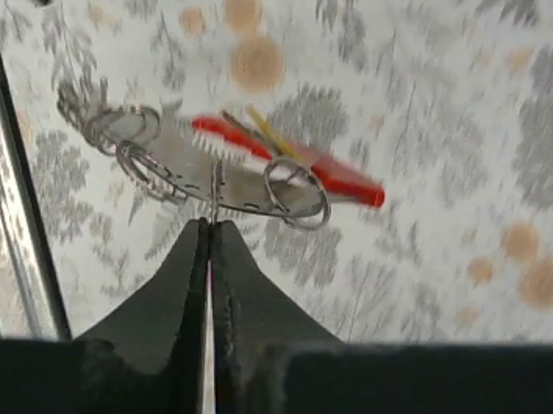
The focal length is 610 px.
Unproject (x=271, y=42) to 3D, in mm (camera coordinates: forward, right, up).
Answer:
(447, -4, 122)

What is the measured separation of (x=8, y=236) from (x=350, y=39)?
0.293 meters

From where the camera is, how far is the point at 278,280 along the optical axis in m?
0.476

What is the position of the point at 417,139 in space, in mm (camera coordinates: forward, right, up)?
(479, 107, 52)

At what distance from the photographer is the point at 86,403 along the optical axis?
0.032m

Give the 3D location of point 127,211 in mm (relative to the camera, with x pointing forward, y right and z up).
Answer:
(447, -111, -3)

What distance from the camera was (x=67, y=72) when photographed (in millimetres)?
424

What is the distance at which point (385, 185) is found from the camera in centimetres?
47.9

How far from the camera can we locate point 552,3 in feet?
1.580

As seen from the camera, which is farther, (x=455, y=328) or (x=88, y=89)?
(x=455, y=328)

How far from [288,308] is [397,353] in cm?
5.6

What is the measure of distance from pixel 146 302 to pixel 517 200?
0.459 m

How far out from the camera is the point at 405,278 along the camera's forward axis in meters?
0.494

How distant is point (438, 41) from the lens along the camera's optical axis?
1.541ft

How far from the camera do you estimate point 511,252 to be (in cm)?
50.6

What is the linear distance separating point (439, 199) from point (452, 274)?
0.198ft

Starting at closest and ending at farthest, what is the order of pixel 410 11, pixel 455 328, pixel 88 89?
pixel 88 89 → pixel 410 11 → pixel 455 328

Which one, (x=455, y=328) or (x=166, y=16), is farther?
(x=455, y=328)

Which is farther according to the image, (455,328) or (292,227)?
(455,328)

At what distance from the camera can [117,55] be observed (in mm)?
428

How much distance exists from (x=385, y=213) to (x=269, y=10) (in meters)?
0.178

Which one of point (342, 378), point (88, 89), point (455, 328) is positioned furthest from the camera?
point (455, 328)

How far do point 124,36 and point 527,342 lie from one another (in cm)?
39.4
